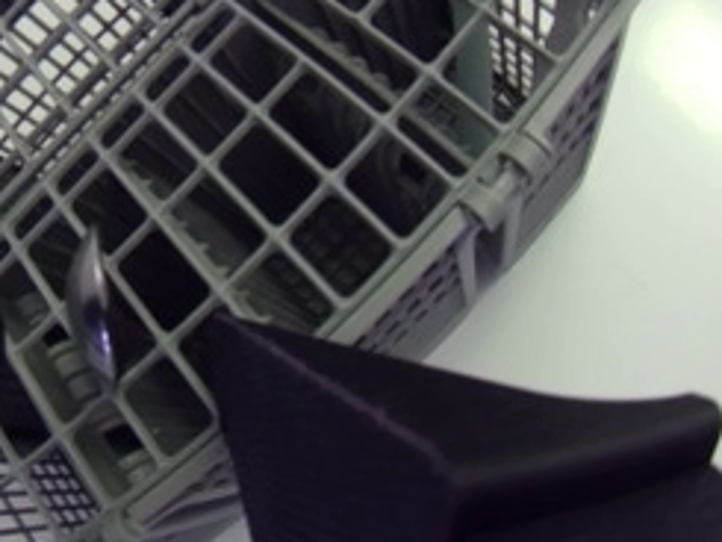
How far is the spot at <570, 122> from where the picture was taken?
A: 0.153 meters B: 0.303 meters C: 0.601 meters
A
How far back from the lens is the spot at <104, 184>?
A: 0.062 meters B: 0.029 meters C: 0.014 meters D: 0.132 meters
D
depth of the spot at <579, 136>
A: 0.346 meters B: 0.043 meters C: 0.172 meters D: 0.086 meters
C
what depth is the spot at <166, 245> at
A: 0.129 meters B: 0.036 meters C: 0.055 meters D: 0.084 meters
A
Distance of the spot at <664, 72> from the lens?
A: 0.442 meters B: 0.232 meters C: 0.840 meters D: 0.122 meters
B
